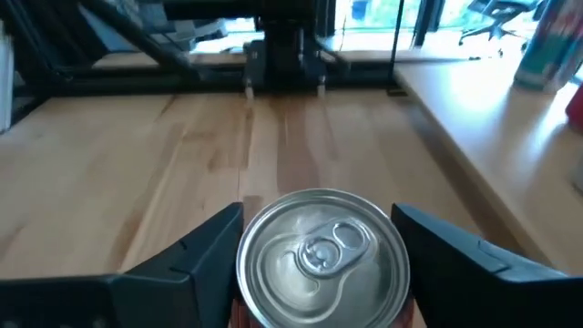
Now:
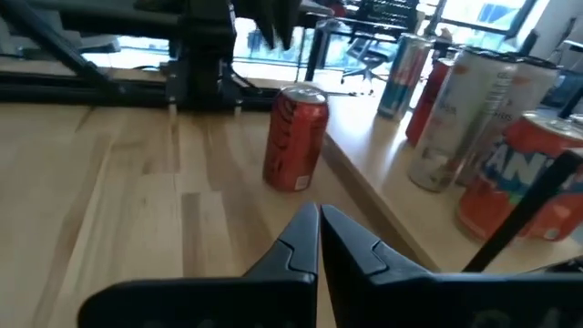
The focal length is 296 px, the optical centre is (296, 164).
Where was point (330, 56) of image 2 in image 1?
[446, 14]
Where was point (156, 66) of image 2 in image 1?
[242, 47]
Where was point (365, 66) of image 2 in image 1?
[493, 22]
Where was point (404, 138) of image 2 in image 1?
[564, 119]
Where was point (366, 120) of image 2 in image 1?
[495, 94]
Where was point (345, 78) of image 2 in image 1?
[465, 40]
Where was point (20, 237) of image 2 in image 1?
[85, 238]
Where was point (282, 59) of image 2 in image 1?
[389, 26]
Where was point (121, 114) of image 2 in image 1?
[199, 101]
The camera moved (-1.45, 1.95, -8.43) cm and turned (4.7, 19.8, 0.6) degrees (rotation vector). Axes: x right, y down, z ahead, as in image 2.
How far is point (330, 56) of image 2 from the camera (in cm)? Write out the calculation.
In image 1: (446, 14)
Lens distortion: small
With the camera's turn undone = (446, 14) rotated by (-4.7, -19.8, -0.6) degrees = (329, 56)
Shift in x = 329 - 330 = -1 px, too small to triangulate
Depth by eye ≈ 358.2 cm
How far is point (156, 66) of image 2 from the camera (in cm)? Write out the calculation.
In image 1: (242, 47)
Lens distortion: small
With the camera's turn undone = (242, 47) rotated by (-4.7, -19.8, -0.6) degrees = (127, 62)
Shift in x = 127 - 156 = -29 px
Pixels from centre = 127 - 296 = -169 px
Depth = (focal length * move right - pixels from centre * move ahead) / shift = (296 * (-1.45) - (-169) * (-8.43)) / (-29) = (-429.2 - 1424.67) / (-29) = -1853.87 / (-29) = 63.9 cm
